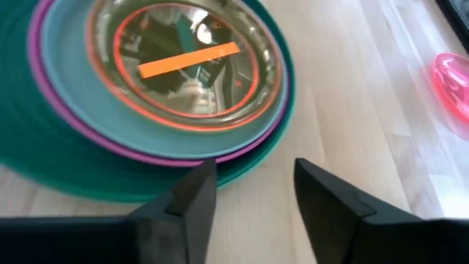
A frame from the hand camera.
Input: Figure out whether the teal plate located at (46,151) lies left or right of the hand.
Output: left
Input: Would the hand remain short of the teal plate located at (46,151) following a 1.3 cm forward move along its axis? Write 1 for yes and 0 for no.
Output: 1
